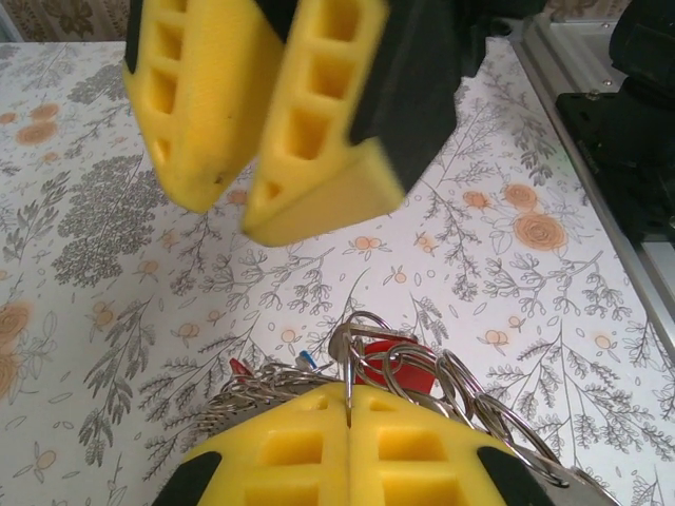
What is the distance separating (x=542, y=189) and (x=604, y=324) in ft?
0.43

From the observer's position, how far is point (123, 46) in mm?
549

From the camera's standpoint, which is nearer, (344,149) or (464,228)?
(344,149)

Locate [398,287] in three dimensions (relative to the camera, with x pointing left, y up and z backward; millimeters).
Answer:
(-41, -24, -293)

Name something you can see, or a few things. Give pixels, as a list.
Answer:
- red key (418, 376)

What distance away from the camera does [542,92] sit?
0.45 metres

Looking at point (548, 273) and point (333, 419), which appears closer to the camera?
point (333, 419)

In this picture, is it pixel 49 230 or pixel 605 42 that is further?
pixel 605 42

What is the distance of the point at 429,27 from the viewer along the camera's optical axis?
0.08 metres

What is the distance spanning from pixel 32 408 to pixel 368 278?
0.23 meters

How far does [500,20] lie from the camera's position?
113mm

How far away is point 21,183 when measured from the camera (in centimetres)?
37.6

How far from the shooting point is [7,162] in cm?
39.6

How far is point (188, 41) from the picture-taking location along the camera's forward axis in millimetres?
96

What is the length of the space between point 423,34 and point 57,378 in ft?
0.95

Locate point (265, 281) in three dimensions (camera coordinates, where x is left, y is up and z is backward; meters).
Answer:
(0.055, -0.021, -0.299)

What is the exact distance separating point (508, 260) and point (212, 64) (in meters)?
0.26

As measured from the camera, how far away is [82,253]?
1.051ft
